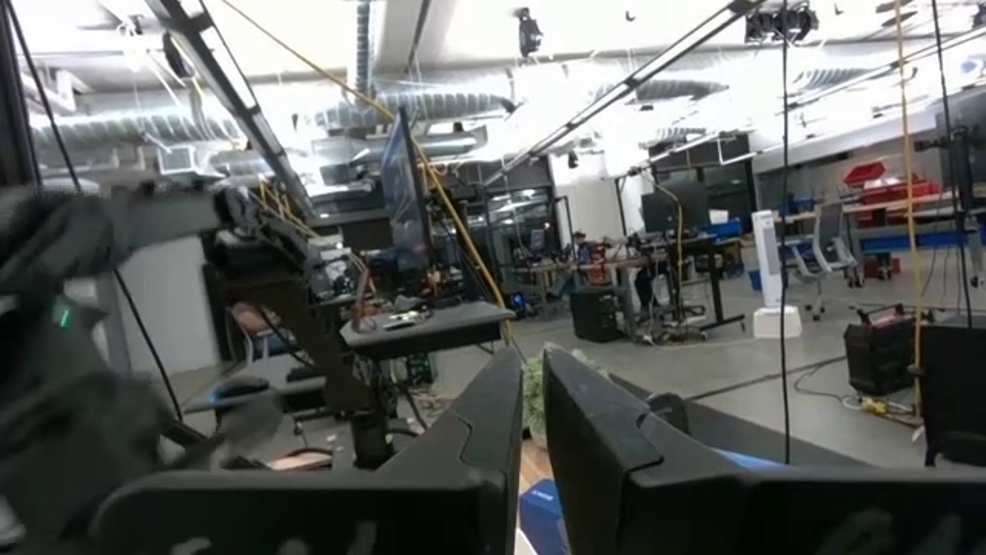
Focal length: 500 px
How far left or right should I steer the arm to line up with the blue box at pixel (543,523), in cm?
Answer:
right: 3.6 cm
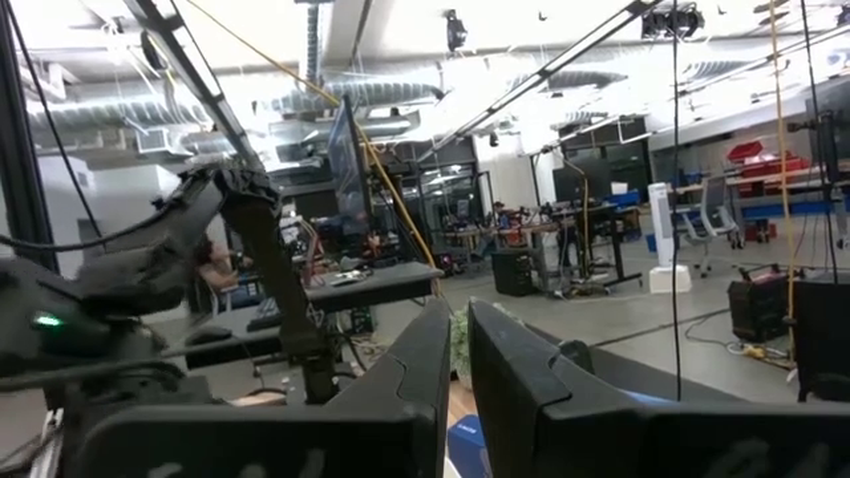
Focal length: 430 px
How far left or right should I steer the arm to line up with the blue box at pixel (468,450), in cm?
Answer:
right: 3.6 cm
